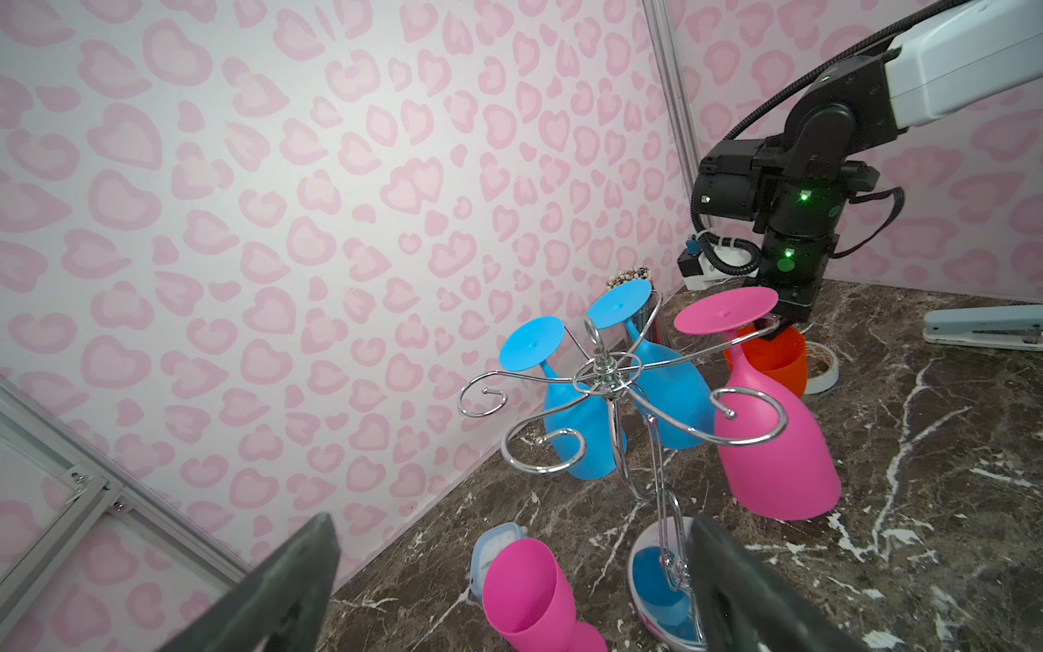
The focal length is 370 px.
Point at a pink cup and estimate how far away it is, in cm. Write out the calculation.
Pixel: (527, 591)
Edge pixels: (483, 595), (572, 595)
Span in the image = 572 - 483 = 89 px
True span ≈ 9.1 cm
Distance = focal length * true span / span in the image = 370 * 9.1 / 89 = 37.8 cm
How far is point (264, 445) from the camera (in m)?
0.615
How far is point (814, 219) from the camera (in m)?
0.336
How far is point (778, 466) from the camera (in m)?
0.288
